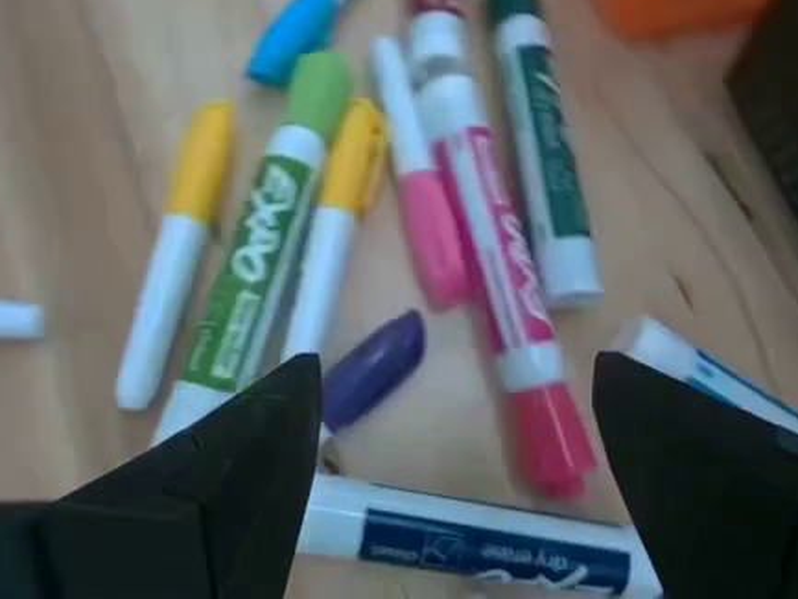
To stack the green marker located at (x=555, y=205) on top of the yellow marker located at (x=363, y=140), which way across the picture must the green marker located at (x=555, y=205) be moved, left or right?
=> left
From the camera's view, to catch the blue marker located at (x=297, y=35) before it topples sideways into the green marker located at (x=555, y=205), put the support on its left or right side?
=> right
